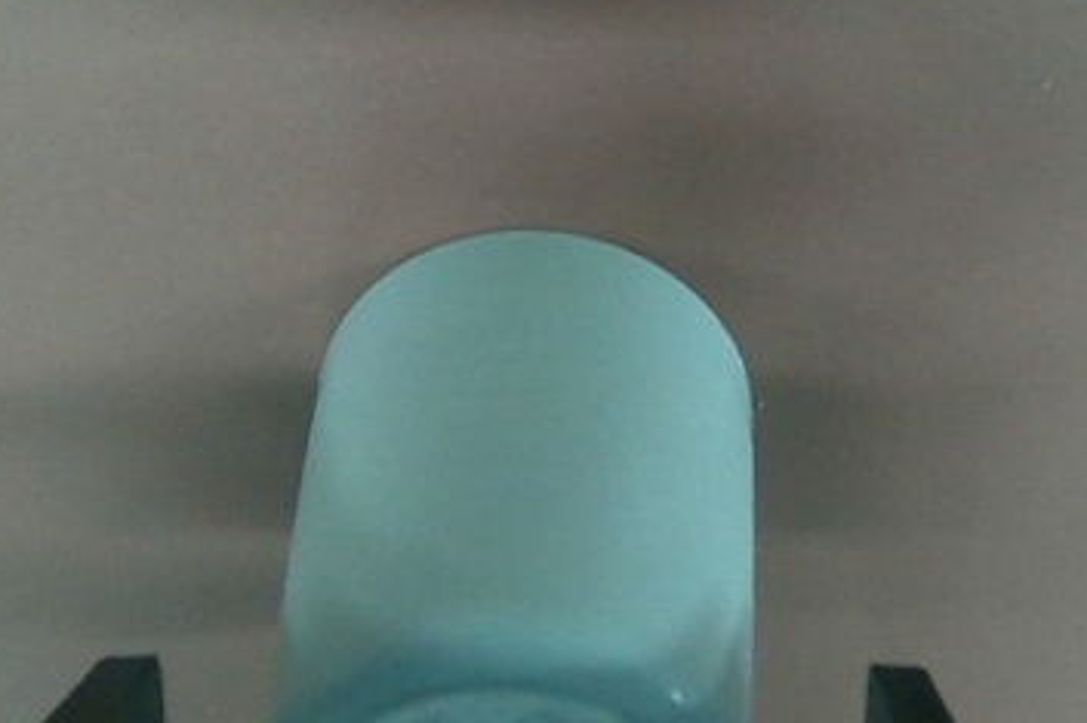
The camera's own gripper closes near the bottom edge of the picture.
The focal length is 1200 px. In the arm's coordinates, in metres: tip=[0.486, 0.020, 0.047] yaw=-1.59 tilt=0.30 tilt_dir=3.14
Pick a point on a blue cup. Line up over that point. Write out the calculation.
Blue cup: at (512, 687)
Going straight down, the gripper lands at: (526, 693)
Error right in the picture ≈ 0.000 m
Error up in the picture ≈ 0.028 m
Picture right, in the arm's axes = (cos(yaw), sin(yaw)) = (cos(-1.59), sin(-1.59)) = (-0.019, -1.000)
Picture up, in the arm's axes = (-sin(yaw), cos(yaw)) = (1.000, -0.019)
Move = error right × picture right + error up × picture up = 0.000 × (-0.019, -1.000) + 0.028 × (1.000, -0.019) = (0.028, -0.001) m
Target = tip + move = (0.486, 0.020) + (0.028, -0.001) = (0.514, 0.019) m
Distance to move = √(0.028² + (-0.001)²) = 0.028 m
Lined up before the move (within 0.02 m)? 0.028 ≥ 0.02, so no
